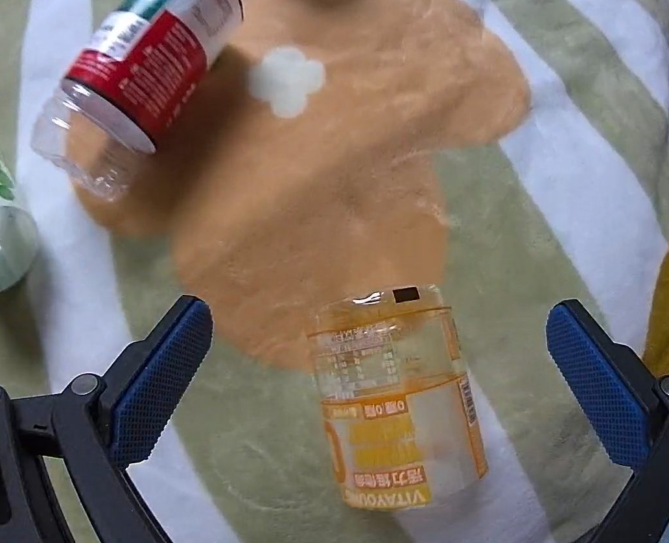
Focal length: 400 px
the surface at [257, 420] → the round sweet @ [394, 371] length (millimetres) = not visible
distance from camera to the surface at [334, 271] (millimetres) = 180
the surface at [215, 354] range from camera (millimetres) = 173
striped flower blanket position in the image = [576, 64]
